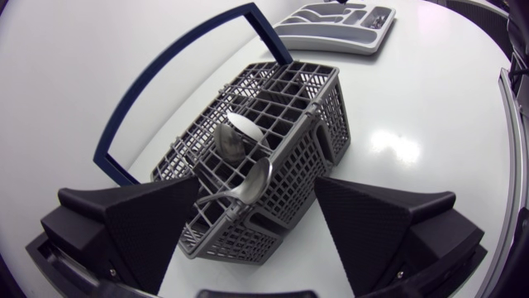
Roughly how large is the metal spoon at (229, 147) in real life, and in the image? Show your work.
Physical size ≈ 3.2 cm
Endpoints: (224, 124), (234, 163)
Size in the image = √((234 - 224)² + (163 - 124)²) = 40 px
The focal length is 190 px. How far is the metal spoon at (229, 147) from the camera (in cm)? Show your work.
Distance from the camera = focal length · physical size / size in the image = 190 · 3.2 / 40 = 15.2 cm
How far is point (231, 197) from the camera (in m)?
0.13
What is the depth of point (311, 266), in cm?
16.6
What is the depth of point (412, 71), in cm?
24.5
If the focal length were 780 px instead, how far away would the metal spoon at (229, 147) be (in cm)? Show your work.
Distance from the camera = focal length · physical size / size in the image = 780 · 3.2 / 40 = 62.4 cm
